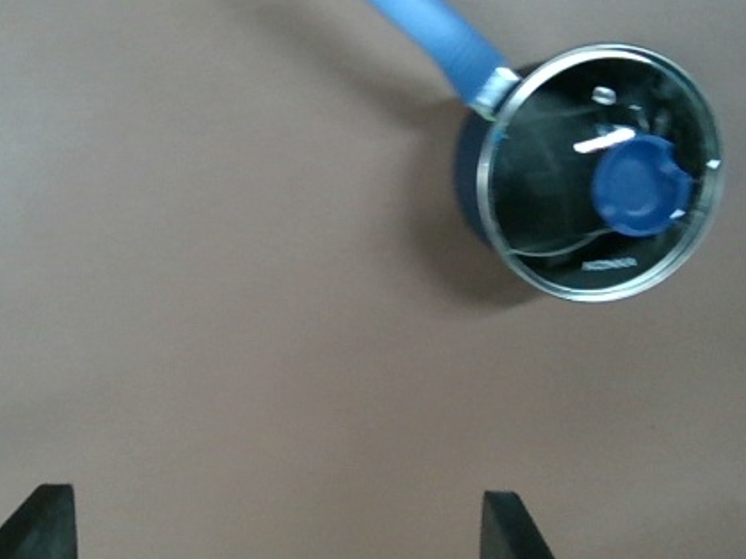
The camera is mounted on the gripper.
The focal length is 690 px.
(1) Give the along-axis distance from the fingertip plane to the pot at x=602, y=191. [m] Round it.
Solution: 0.27 metres.
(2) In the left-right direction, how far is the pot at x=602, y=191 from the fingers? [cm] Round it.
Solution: Right: 18 centimetres.
